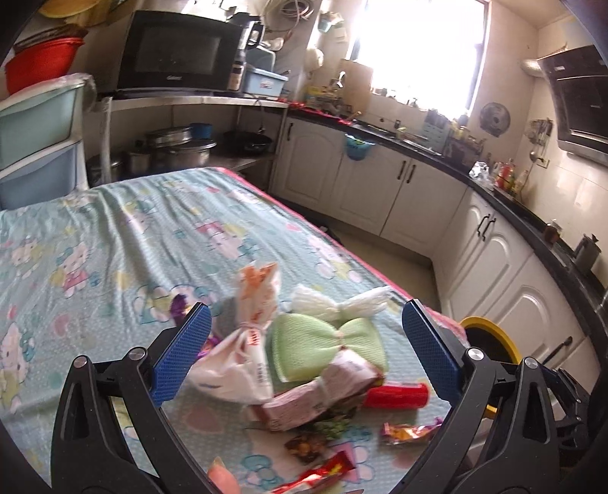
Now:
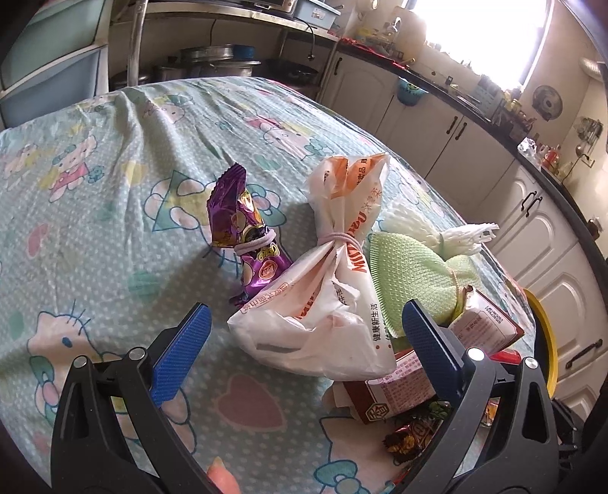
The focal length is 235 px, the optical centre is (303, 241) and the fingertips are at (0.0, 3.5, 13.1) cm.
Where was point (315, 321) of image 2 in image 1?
[224, 372]
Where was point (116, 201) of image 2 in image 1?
[114, 303]
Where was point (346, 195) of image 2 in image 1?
[251, 296]
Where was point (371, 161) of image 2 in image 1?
[268, 269]
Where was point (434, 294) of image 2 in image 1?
[317, 353]
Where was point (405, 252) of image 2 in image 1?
[298, 327]
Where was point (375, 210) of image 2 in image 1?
[270, 304]
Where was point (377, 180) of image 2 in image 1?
[270, 283]
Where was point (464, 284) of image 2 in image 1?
[344, 344]
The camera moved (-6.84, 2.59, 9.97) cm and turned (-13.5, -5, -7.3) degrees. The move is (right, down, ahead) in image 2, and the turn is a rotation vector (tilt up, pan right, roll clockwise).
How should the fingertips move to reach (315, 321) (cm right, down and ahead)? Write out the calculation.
Same point in image 1: (224, 372)
Lens distortion: too large to triangulate
Estimated depth: about 9.9 cm
Right of the camera = (x - centre x) * depth / focal length = (315 - 303) * 9.9 / 235 = 0.5 cm
Down from the camera = (y - centre y) * depth / focal length = (321 - 241) * 9.9 / 235 = 3.4 cm
Offset = (right, down, depth) - fingertips = (0.5, 3.4, 9.9) - (0.0, 3.5, 13.1) = (0.5, -0.1, -3.2) cm
Would the fingertips close on that exact spot? maybe
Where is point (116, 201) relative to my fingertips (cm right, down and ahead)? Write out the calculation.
Same point in image 1: (114, 303)
Lens distortion: too large to triangulate
Estimated depth: about 14.7 cm
Right of the camera: about -15.6 cm
Down from the camera: about -3.3 cm
Offset = (right, down, depth) - fingertips = (-15.6, -3.3, 14.7) - (0.0, 3.5, 13.1) = (-15.6, -6.8, 1.6) cm
Would the fingertips close on that exact spot? no
